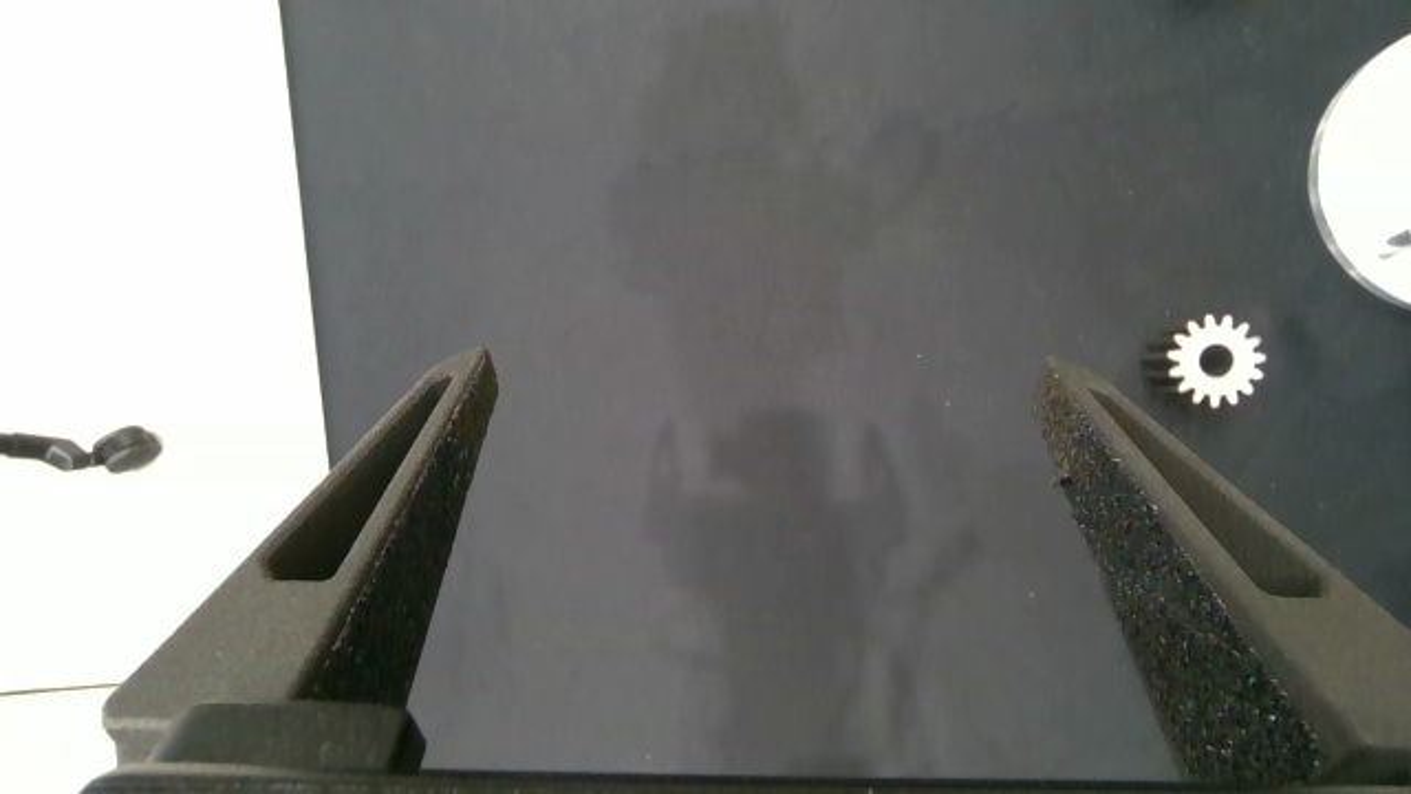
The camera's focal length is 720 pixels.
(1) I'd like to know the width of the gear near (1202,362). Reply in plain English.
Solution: The estimated width of the gear near (1202,362) is 1.7 in.
